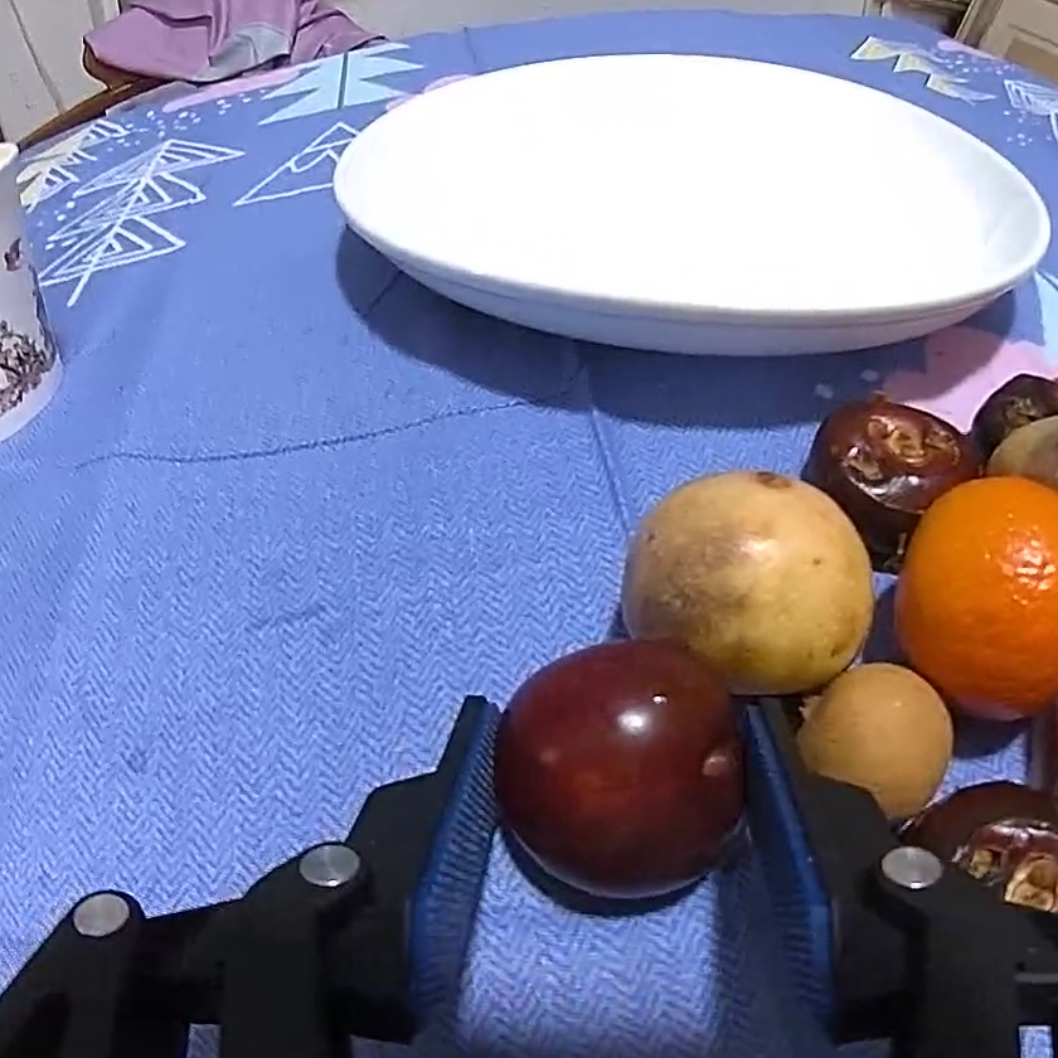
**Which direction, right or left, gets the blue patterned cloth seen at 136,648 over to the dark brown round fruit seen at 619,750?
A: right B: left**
A: right

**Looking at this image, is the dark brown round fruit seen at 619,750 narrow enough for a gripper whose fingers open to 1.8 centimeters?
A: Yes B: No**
B: No

